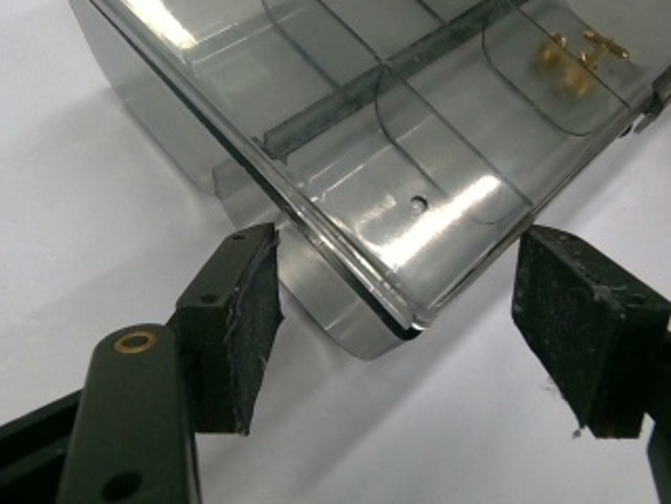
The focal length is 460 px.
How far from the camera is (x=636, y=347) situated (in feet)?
0.199

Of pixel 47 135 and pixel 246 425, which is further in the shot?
pixel 47 135

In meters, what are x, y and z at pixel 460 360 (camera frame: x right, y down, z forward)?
(0.036, 0.031, 0.131)

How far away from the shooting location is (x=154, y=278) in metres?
0.126

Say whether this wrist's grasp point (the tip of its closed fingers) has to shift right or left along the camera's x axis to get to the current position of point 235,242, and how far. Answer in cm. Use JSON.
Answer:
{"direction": "left", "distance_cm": 3.4}

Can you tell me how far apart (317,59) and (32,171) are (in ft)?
0.317

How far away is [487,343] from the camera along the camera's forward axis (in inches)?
5.28

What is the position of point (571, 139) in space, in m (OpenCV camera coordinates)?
(0.088, -0.042, 0.166)

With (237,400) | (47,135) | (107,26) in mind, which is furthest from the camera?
(47,135)

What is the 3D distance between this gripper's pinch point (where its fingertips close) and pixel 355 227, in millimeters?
30

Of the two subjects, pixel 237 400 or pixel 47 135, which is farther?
pixel 47 135

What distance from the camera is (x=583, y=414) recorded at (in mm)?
67

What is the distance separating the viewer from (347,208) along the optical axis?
0.141m

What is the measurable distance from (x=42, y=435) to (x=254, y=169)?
0.183 ft

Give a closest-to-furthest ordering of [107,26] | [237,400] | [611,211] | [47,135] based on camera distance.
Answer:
1. [237,400]
2. [107,26]
3. [47,135]
4. [611,211]

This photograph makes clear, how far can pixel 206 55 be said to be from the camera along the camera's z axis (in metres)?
0.154

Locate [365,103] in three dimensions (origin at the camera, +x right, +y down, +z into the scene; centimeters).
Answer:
(1.0, -4.7, 14.5)

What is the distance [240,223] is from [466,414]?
0.083 metres

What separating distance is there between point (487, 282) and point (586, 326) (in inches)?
3.01

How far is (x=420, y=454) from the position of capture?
0.119 meters

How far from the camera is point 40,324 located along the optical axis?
11.8 centimetres

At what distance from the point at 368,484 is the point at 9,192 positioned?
126 mm

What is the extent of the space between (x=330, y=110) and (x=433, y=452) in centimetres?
10.0

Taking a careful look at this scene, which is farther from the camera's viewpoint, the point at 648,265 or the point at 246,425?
the point at 648,265

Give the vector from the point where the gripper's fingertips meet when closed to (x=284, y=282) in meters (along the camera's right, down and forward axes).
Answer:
(-0.028, 0.006, 0.014)

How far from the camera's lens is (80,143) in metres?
0.138

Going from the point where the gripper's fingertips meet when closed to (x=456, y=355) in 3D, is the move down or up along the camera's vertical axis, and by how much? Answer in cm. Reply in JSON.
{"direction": "down", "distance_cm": 2.8}
